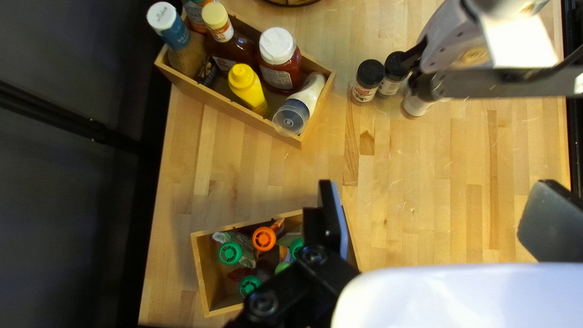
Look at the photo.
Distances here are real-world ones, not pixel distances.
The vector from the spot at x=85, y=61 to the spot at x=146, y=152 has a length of 0.26m.
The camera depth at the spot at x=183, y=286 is 0.62m.
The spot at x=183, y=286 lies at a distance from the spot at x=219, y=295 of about 0.10m.
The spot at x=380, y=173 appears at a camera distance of 0.63m.
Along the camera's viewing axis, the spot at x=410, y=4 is 0.69m out.
